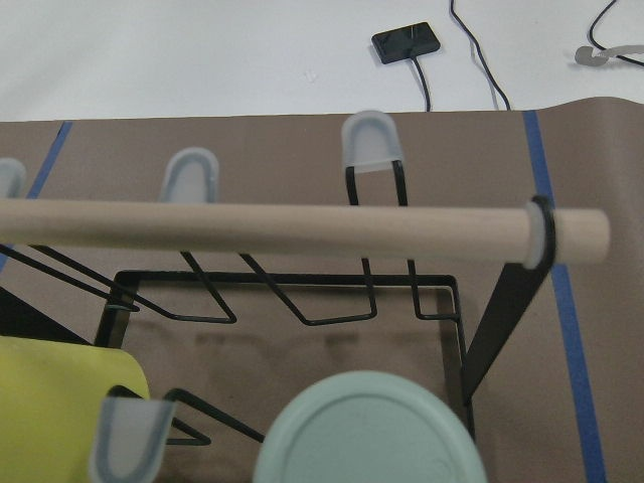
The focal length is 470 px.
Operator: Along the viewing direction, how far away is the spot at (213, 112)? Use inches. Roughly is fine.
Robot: 22 inches
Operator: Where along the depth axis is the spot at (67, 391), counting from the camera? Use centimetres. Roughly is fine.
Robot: 16 centimetres
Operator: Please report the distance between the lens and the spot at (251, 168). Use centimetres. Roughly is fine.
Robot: 38 centimetres
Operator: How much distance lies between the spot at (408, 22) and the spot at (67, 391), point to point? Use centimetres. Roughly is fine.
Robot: 60 centimetres
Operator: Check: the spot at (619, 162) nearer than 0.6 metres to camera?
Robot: yes
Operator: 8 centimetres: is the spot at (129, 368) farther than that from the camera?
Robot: yes
